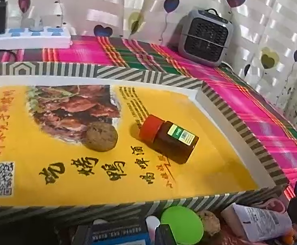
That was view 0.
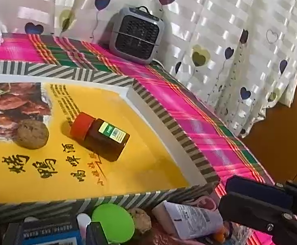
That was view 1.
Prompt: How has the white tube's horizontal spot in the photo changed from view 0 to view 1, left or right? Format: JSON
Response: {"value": "left"}

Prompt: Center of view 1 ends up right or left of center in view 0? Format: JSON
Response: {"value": "right"}

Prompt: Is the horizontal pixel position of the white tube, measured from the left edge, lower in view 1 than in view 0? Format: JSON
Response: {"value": "yes"}

